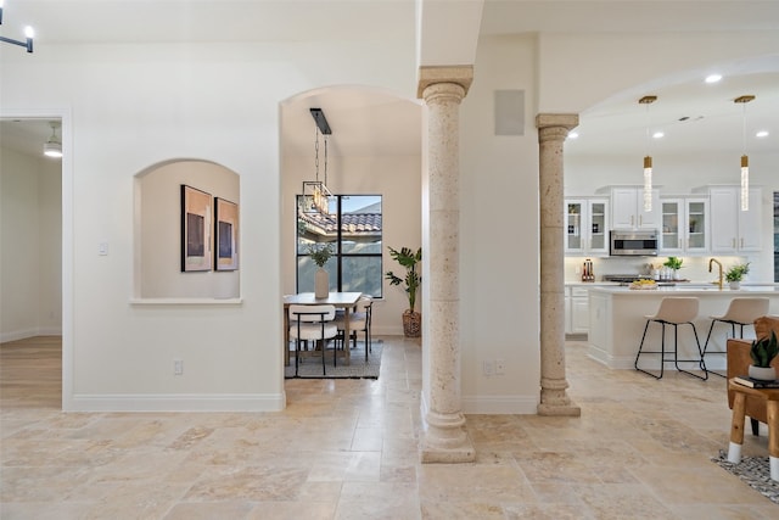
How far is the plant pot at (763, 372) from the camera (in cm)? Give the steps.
Edge pixels: (748, 372), (777, 374)
Physical size ≈ 17.1 cm
Apparent size = √((777 − 748)² + (374 − 372)²) = 29 px
Focal length ≈ 410 px
Distance from the camera = focal length × physical size ÷ apparent size = 410 × 17.1 ÷ 29 = 241.8 cm
